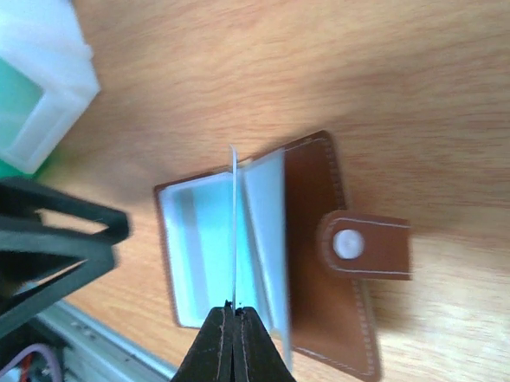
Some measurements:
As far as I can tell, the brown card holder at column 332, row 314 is 15.5cm from the camera.
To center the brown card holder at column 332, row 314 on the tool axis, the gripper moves 4.5cm right and 4.1cm down.
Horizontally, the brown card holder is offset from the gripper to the right.
